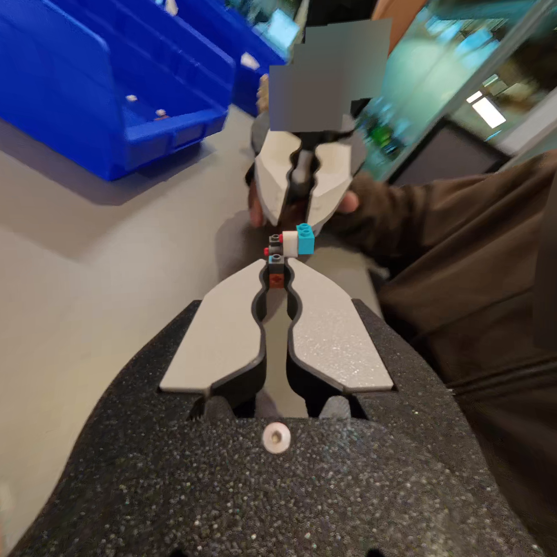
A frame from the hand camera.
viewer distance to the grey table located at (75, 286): 14.6 centimeters
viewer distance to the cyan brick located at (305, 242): 12.1 centimeters
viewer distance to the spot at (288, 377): 7.8 centimeters
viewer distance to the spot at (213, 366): 6.9 centimeters
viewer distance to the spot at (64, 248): 15.6 centimeters
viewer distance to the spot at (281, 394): 17.2 centimeters
